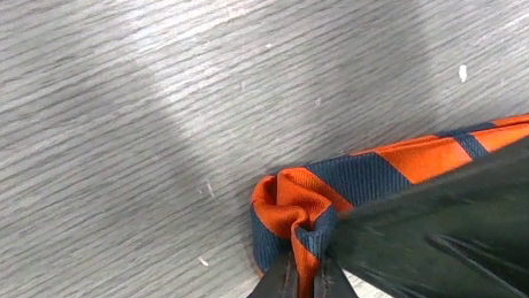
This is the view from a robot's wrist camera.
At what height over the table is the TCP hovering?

0.7 in.

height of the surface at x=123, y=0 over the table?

0.0 in.

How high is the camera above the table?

5.5 in.

